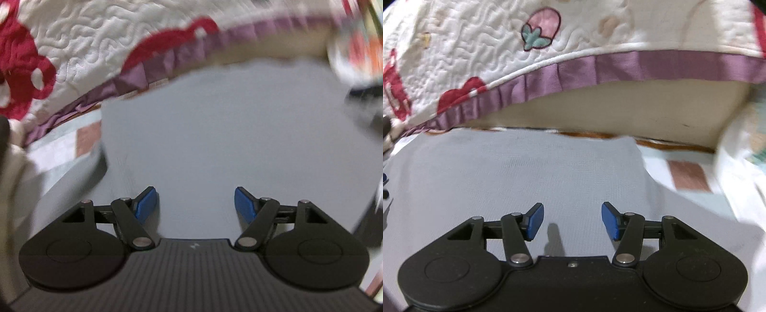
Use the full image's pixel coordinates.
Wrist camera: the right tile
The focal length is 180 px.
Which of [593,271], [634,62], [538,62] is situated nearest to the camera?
[593,271]

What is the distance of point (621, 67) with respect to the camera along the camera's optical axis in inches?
8.47

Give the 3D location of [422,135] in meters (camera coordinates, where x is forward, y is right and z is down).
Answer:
(0.365, -0.423, -0.089)

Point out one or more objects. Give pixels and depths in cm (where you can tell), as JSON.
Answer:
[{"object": "white printed pillow", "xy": [742, 153]}, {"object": "checked bed sheet", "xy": [687, 177], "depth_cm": 23.2}, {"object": "purple ruffle", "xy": [574, 70], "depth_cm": 23.5}, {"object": "white quilted blanket", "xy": [502, 52], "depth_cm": 23.7}]

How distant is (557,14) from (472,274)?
293mm

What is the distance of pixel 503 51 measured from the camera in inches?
9.27

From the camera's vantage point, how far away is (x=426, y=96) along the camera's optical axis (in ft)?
1.014

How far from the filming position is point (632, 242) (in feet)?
0.220

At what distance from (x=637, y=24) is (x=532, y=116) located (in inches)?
9.35

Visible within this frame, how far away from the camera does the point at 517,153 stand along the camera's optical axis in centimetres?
28.3

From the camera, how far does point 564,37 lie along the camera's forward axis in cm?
21.0

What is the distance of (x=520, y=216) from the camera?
99mm

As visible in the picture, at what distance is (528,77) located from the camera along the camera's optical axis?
10.16 inches

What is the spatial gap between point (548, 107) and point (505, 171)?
5.14 inches

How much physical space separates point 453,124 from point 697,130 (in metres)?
0.526

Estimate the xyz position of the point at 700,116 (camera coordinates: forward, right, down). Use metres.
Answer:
(0.246, 0.226, -0.089)

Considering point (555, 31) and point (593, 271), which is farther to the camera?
point (555, 31)

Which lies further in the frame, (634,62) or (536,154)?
(536,154)
